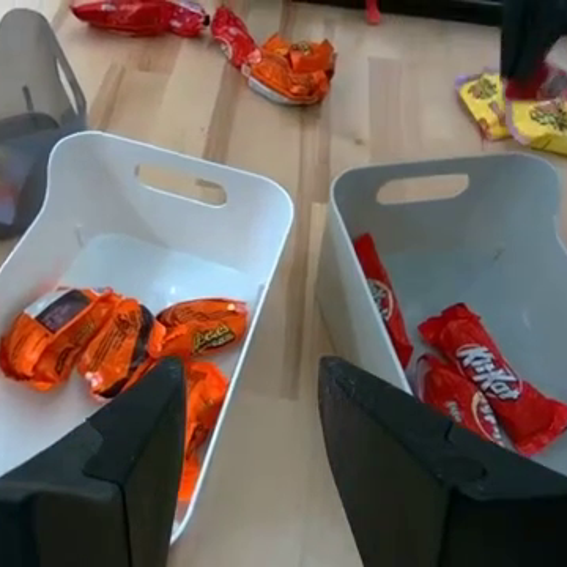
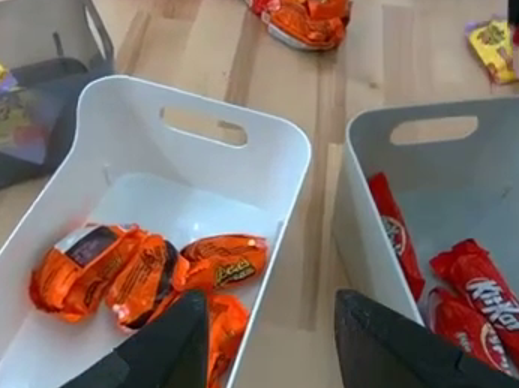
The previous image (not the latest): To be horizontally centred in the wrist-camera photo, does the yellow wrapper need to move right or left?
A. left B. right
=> A
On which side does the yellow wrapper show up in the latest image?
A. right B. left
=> A
